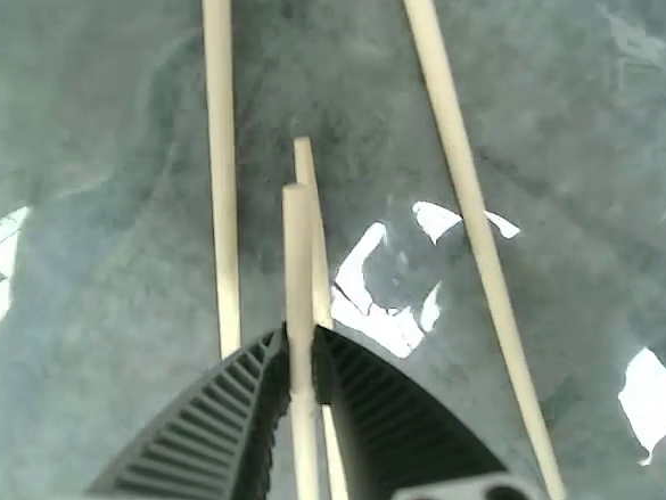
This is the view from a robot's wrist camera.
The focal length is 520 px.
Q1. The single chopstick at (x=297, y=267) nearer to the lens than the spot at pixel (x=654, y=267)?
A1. yes

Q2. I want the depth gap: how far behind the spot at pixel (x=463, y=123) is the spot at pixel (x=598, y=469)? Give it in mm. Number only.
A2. 56

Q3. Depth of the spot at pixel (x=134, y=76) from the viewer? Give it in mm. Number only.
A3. 133

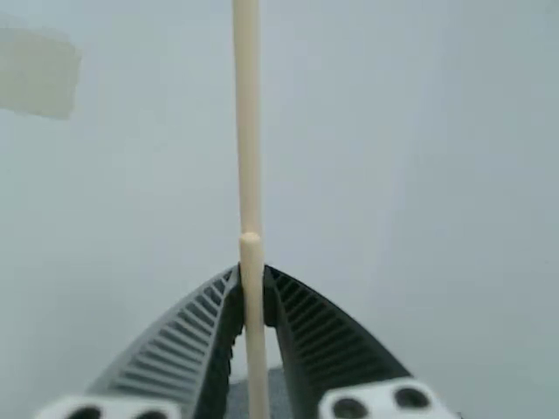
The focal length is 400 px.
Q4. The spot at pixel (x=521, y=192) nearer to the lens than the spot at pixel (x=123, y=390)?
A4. no

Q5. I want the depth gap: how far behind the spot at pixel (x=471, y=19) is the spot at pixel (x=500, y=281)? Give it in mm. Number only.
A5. 78

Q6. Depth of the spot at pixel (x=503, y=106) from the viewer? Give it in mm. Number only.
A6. 464

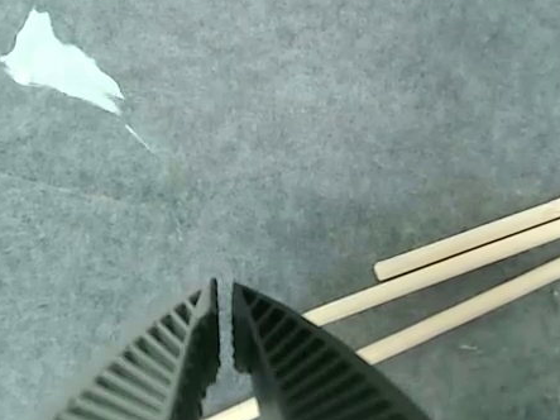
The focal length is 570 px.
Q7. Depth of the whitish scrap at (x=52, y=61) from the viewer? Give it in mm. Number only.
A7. 153

